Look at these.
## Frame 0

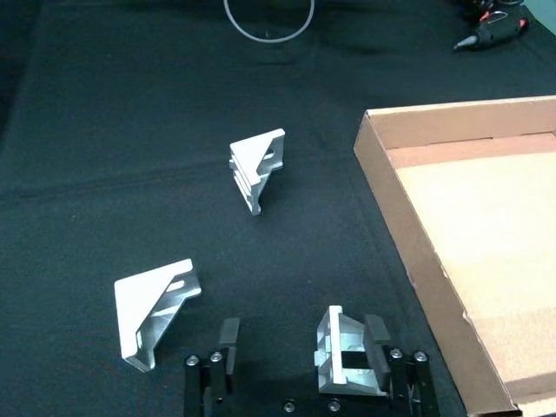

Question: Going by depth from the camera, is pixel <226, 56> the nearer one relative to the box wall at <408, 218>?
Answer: No

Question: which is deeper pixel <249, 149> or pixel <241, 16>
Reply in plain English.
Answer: For pixel <249, 149> versus pixel <241, 16>, the deeper object is pixel <241, 16>.

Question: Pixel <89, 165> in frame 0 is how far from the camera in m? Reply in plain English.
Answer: Seen from the camera, pixel <89, 165> in frame 0 lies at a depth of 0.253 m.

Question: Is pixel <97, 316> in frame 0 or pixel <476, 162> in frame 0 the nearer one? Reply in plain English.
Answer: Between pixel <97, 316> in frame 0 and pixel <476, 162> in frame 0, the one that comes first in depth is pixel <97, 316> in frame 0.

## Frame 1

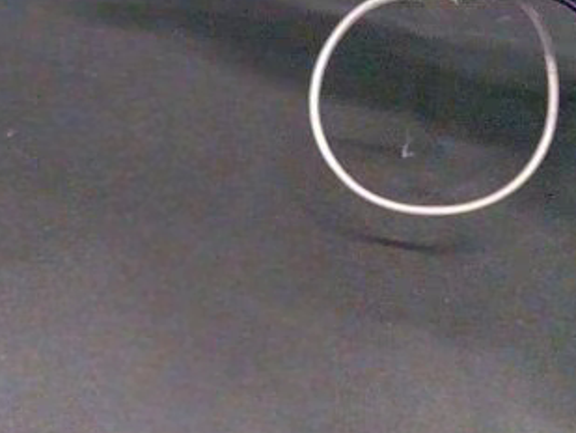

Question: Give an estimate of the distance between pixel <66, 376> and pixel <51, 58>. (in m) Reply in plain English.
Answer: Pixel <66, 376> and pixel <51, 58> sit about 0.162 m from each other.

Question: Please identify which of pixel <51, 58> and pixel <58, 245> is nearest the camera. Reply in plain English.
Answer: For pixel <51, 58> versus pixel <58, 245>, closer to the camera is pixel <58, 245>.

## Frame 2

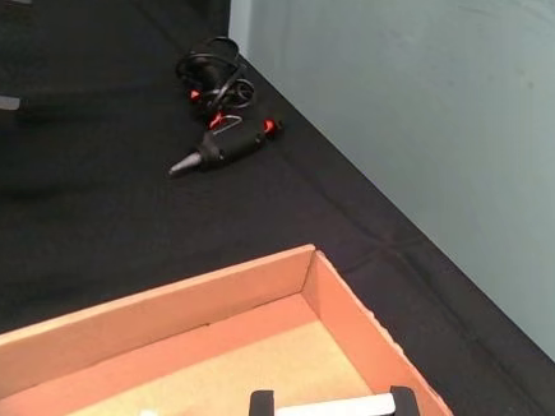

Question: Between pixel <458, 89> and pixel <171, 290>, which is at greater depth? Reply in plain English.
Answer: For pixel <458, 89> versus pixel <171, 290>, the deeper object is pixel <458, 89>.

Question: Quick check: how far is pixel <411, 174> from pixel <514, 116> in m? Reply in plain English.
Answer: The real-world distance between pixel <411, 174> and pixel <514, 116> is approximately 0.197 m.

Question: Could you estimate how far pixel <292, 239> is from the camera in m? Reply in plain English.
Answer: Measured from the camera, pixel <292, 239> is 0.363 m away.

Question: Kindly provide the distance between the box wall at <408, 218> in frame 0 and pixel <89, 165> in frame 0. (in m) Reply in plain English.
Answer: The distance separating the box wall at <408, 218> in frame 0 and pixel <89, 165> in frame 0 is roughly 0.229 m.

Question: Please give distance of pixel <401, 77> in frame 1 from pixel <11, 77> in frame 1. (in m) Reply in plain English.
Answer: The direct distance between pixel <401, 77> in frame 1 and pixel <11, 77> in frame 1 works out to 0.174 m.

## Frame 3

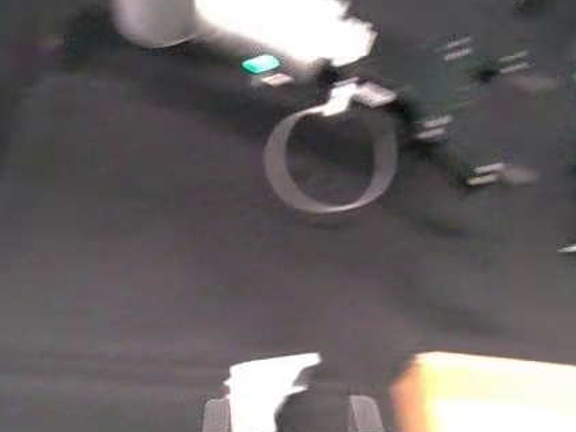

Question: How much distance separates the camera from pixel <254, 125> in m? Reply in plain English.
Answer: From the lens, pixel <254, 125> is about 0.463 m away.

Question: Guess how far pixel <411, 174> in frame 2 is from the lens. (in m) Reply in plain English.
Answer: The camera sees pixel <411, 174> in frame 2 at a depth of 0.774 m.

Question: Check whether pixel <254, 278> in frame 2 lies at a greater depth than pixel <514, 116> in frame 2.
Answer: No

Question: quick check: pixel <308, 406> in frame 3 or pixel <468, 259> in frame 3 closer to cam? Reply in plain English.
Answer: In the comparison between pixel <308, 406> in frame 3 and pixel <468, 259> in frame 3, the closer to the camera is pixel <308, 406> in frame 3.

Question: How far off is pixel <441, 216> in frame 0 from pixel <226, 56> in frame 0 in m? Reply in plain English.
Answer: Measured point to point, pixel <226, 56> in frame 0 and pixel <441, 216> in frame 0 are 0.251 m apart.

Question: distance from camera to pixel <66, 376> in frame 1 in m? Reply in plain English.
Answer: The range from the camera to pixel <66, 376> in frame 1 is 0.221 m.

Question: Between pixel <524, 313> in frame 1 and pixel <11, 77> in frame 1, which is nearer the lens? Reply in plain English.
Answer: Comparing how far pixel <11, 77> in frame 1 and pixel <524, 313> in frame 1 are from the camera, the nearer is pixel <524, 313> in frame 1.

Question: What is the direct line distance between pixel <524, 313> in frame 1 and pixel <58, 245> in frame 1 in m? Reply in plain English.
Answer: The distance from pixel <524, 313> in frame 1 to pixel <58, 245> in frame 1 is 0.168 m.

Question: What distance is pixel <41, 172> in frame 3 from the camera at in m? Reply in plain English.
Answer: The range from the camera to pixel <41, 172> in frame 3 is 0.372 m.

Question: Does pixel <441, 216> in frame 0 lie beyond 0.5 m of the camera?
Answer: No

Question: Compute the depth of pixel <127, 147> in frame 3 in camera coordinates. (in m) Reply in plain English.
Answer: From the lens, pixel <127, 147> in frame 3 is about 0.408 m away.

